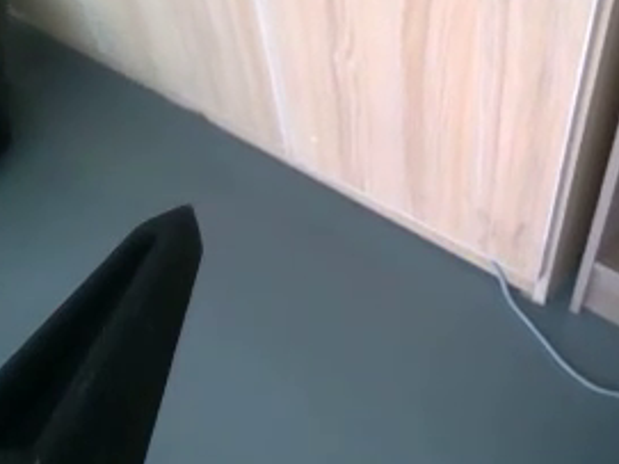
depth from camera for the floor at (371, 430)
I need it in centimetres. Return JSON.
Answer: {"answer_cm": 87.4}
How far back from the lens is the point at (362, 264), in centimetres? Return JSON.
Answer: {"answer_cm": 102.5}
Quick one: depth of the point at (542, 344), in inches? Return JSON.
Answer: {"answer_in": 36.2}
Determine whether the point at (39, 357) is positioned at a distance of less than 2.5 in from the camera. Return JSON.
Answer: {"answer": false}
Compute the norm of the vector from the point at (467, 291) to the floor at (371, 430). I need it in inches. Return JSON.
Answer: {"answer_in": 9.2}
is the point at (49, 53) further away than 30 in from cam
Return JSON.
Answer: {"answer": true}
